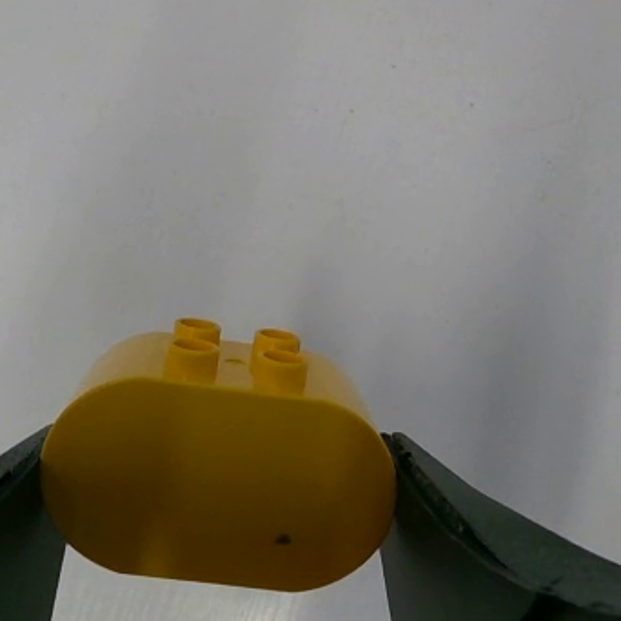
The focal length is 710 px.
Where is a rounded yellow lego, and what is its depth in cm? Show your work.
Pixel: (209, 460)
Edges: (50, 433), (393, 471)
Apparent span = √((393 - 50)² + (471 - 433)²) = 345 px
Physical span ≈ 5.9 cm
Depth = focal length · physical span / apparent span = 710 · 5.9 / 345 = 12.1 cm
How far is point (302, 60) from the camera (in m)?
0.342
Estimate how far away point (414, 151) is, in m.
0.323
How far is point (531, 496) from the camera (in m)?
0.284
